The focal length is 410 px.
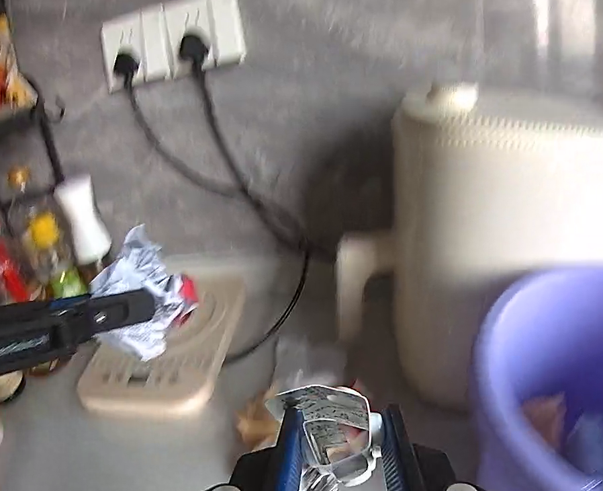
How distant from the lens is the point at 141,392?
37.9cm

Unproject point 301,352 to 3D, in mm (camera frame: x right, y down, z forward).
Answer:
(-1, 110, 415)

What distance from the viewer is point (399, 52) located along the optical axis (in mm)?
408

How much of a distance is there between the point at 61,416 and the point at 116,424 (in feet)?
0.29

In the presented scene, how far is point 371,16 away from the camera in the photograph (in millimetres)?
394

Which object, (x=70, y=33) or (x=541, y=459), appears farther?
(x=70, y=33)

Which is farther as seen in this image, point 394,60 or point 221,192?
point 221,192

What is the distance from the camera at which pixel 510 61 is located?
39.0cm

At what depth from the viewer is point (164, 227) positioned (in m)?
0.55

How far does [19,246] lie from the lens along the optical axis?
44.6 centimetres

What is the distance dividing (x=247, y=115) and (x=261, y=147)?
0.141 ft

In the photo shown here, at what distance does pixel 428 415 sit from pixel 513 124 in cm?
25.9

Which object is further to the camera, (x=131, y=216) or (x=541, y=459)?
(x=131, y=216)

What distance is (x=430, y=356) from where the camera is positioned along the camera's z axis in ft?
1.06

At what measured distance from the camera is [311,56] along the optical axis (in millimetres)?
424

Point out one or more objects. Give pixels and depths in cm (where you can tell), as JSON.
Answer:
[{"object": "small shiny wrapper", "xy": [332, 428]}, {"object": "paper wad", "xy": [146, 281], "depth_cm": 21.7}]

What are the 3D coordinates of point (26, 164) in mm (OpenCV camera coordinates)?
(-407, -136, 506)

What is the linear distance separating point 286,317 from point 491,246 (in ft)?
0.94
